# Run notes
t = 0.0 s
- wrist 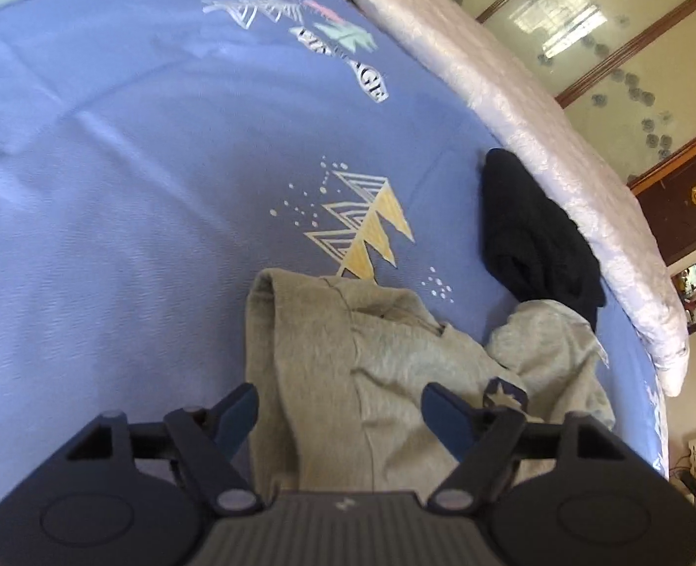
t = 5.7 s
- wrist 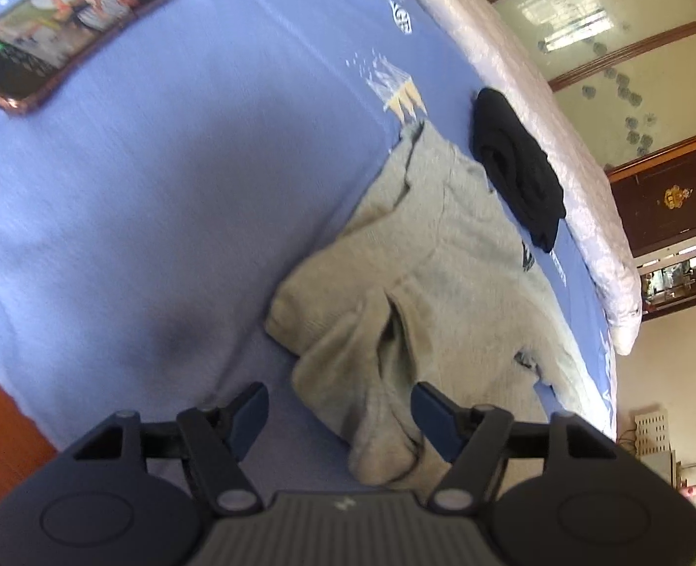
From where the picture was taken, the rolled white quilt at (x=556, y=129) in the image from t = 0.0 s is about eight hundred ninety-five millimetres away.
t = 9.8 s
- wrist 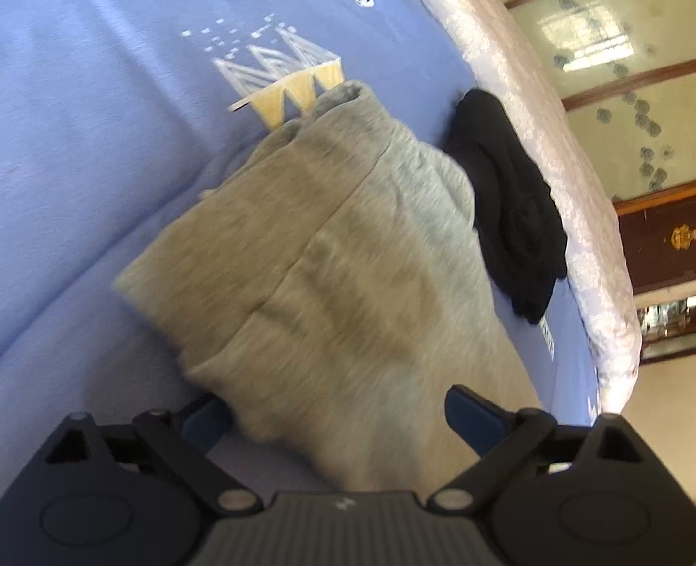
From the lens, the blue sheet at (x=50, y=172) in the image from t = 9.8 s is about one hundred two millimetres away.
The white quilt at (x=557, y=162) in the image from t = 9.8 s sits six hundred sixty-eight millimetres from the camera.
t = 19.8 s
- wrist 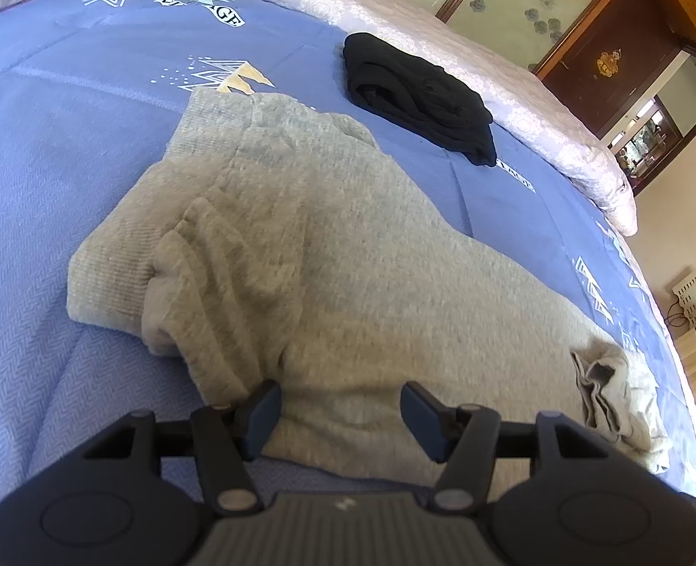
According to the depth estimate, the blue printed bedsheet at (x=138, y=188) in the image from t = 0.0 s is one hundred eighty-eight millimetres from the camera.
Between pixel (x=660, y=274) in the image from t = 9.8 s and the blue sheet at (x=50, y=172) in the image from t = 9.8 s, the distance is three thousand eighty-four millimetres.
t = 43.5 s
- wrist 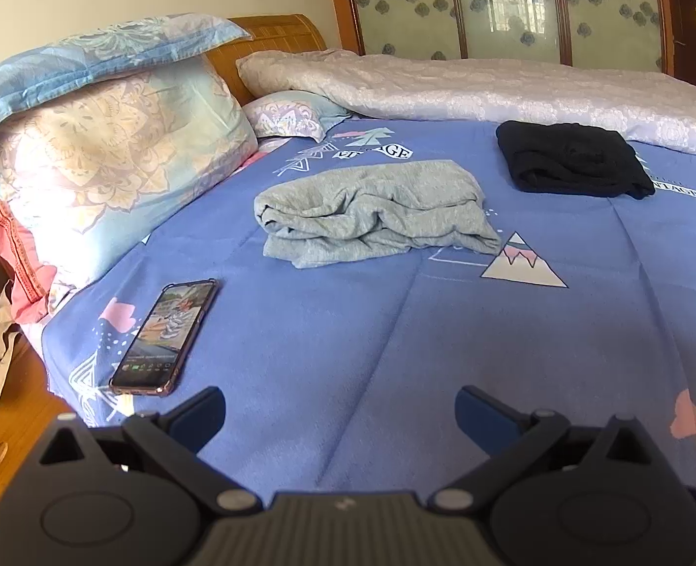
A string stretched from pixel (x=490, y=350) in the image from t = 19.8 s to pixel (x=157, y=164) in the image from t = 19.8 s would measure two hundred thirty millimetres.
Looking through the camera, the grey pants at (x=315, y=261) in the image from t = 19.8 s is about one hundred eighty-seven millimetres away.
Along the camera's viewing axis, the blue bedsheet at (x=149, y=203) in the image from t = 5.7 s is one hundred fifty-two millimetres out.
